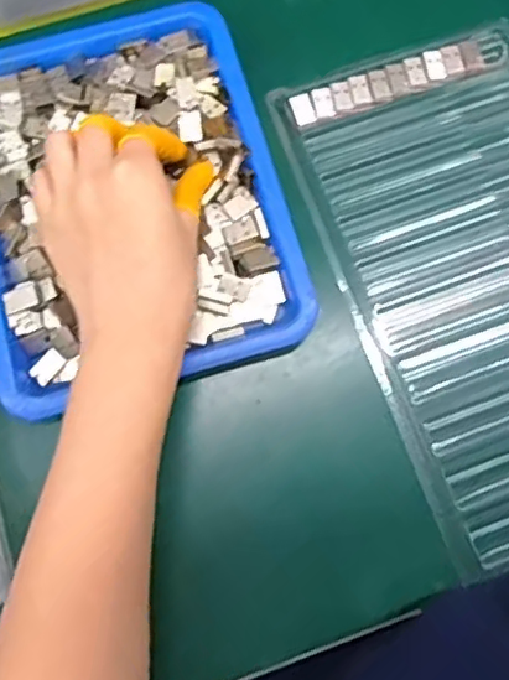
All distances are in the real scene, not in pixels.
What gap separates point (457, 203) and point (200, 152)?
0.158 metres

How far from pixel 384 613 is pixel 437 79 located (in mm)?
306

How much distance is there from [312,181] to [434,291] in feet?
0.313

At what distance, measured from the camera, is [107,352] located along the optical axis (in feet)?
1.065

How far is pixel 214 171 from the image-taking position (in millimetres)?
404

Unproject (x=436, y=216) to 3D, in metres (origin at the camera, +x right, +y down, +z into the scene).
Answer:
(0.110, -0.076, 0.424)

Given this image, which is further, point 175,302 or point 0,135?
point 0,135

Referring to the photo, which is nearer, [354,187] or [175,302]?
[175,302]

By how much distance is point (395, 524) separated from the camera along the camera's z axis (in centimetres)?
40.3

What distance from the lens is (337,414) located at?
1.335ft

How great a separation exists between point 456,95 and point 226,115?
147mm

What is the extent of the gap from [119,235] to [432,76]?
0.760 ft

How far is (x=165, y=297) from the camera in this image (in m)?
0.326

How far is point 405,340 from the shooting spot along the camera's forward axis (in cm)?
40.6

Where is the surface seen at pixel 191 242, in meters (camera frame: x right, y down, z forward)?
(-0.031, -0.050, 0.352)

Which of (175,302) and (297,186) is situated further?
(297,186)

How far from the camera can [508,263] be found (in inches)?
16.53

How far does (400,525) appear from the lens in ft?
1.323

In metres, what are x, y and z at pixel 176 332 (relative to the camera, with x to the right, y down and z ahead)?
(-0.036, -0.005, 0.329)

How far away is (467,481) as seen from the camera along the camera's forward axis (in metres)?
0.392

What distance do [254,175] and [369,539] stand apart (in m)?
0.207
